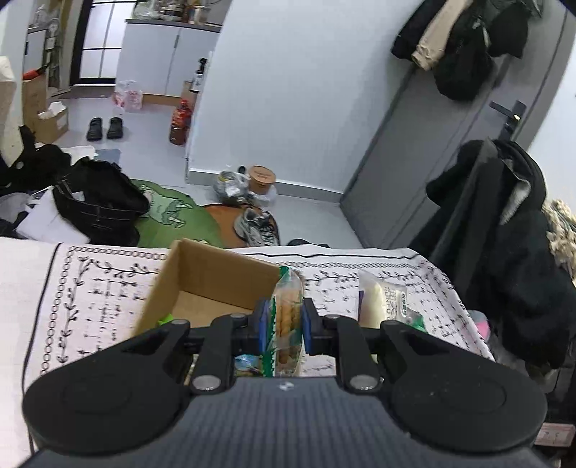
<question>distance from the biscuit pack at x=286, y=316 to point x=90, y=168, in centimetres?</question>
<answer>I'd say 101.4 centimetres.</answer>
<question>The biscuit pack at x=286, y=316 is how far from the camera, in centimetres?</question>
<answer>I'd estimate 13.3 centimetres.</answer>
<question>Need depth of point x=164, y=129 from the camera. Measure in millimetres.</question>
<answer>The camera is 1623 millimetres from point x=164, y=129.</answer>
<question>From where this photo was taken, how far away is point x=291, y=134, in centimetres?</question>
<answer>128.4 centimetres.</answer>
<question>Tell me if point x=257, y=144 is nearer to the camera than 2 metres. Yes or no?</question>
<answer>yes</answer>
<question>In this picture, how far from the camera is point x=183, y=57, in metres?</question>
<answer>It's about 1.710 metres away.</answer>
